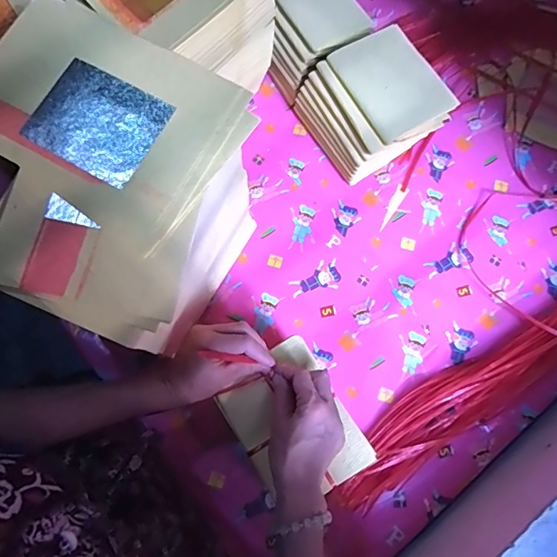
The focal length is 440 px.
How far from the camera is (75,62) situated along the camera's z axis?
39.9cm

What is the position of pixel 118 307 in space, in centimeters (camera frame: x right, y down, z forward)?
(-13.0, 2.4, 35.8)

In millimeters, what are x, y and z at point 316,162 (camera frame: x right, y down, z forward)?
(60, -182, 690)

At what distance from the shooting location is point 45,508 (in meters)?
0.271

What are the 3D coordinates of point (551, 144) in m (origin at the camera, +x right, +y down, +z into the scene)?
(0.431, -0.212, 0.693)

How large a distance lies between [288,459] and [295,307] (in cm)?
26.2

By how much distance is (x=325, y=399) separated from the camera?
0.453m

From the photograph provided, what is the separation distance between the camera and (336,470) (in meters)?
0.480

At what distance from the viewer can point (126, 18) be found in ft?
1.593

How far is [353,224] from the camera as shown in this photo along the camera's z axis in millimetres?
671

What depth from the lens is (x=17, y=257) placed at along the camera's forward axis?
0.364 m

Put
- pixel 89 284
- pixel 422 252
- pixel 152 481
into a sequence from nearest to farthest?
pixel 89 284, pixel 152 481, pixel 422 252

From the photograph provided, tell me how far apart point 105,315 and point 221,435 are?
31.4 centimetres

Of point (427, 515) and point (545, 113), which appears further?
point (545, 113)

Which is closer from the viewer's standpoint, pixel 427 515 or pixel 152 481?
pixel 152 481

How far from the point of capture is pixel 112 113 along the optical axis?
388 millimetres

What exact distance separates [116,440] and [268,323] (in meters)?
0.258

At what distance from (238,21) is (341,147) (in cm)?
22.2

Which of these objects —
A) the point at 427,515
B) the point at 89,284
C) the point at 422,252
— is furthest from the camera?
the point at 422,252

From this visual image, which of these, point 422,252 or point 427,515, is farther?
point 422,252

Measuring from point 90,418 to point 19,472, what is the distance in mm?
153

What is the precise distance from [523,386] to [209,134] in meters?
0.540

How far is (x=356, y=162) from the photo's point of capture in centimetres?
62.2
